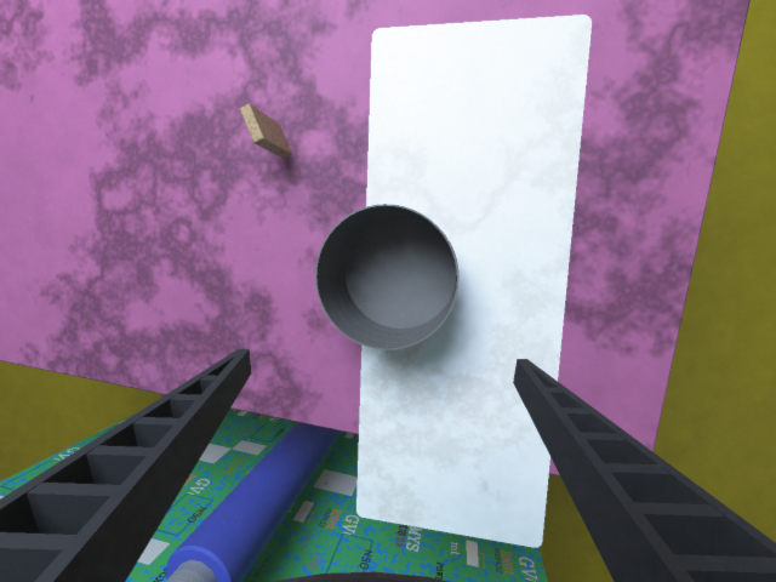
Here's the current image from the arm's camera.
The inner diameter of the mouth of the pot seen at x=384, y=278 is 119 millimetres.
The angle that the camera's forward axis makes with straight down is 13°.
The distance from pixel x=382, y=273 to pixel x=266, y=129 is 177 millimetres.
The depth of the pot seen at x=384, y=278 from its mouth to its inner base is 77 millimetres.
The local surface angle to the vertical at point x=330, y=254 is 1°.
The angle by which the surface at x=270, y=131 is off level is 90°.
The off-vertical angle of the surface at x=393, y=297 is 90°.
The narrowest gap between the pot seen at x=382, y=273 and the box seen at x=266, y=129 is 109 millimetres.
